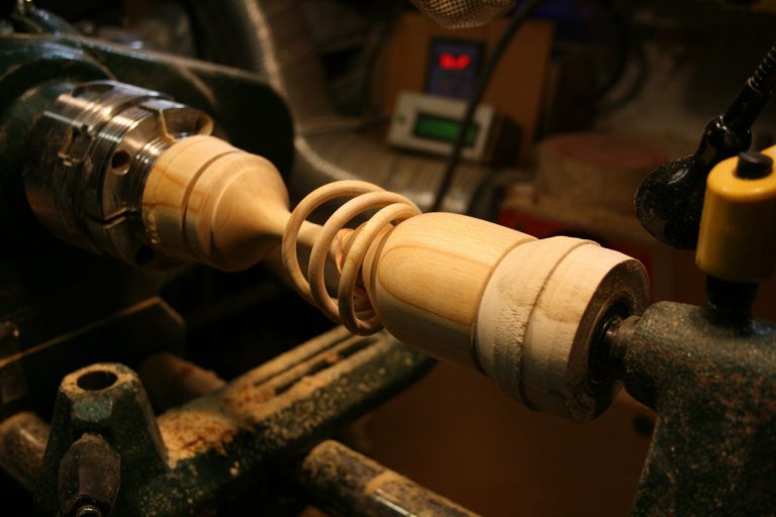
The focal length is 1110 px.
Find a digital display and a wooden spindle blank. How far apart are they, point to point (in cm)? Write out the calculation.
Digital display: pixel (443, 129), depth ≈ 97.3 cm
Wooden spindle blank: pixel (406, 270), depth ≈ 50.9 cm
Offset across the image ≈ 12.5 cm
Depth offset = 97.3 - 50.9 = 46.4 cm
Straight-line distance = √(offset across the image² + depth offset²) = √(12.5² + 46.4²) = 48.1 cm
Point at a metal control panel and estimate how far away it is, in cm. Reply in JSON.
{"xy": [442, 126], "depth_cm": 97.3}
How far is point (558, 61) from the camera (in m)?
0.955
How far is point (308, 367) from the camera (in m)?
0.621
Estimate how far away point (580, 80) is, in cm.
97.1
